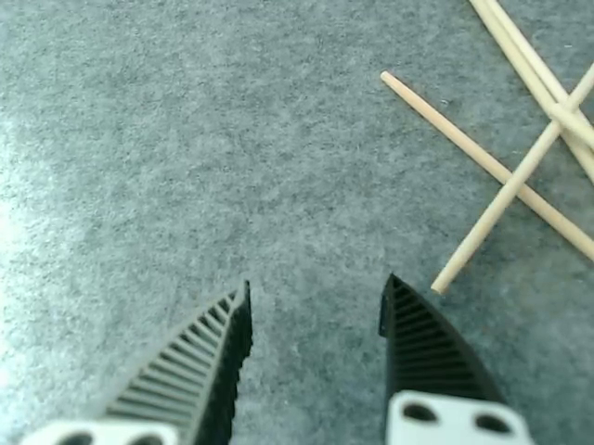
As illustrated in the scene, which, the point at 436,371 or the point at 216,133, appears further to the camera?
the point at 216,133

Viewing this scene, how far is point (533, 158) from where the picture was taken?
15.5 centimetres

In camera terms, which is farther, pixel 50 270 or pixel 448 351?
pixel 50 270

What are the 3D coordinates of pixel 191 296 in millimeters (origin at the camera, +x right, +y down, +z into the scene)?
(-40, 28, 161)

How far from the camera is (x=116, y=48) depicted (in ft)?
0.73

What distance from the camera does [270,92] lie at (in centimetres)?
19.6

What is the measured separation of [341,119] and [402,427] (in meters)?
0.14

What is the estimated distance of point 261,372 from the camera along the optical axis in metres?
0.15

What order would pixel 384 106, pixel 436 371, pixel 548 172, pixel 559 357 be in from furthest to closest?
pixel 384 106 > pixel 548 172 > pixel 559 357 > pixel 436 371

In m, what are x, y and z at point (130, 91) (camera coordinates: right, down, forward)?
(-0.082, -0.066, 0.209)

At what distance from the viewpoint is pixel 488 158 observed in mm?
162

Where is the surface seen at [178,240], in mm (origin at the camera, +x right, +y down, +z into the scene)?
(-48, 7, 172)

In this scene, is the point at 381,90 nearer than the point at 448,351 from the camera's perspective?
No

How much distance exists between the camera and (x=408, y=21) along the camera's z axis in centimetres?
20.1

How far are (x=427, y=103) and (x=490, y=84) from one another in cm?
2.9

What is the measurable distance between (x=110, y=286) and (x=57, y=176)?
65mm

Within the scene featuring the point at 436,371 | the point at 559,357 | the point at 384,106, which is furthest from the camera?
the point at 384,106

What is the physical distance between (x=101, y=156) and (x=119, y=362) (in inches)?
3.74

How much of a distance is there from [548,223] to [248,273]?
112 mm

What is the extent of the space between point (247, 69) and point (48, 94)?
0.345ft

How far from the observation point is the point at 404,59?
0.19 meters

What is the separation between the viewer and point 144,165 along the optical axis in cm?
19.0

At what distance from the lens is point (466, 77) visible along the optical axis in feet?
0.60
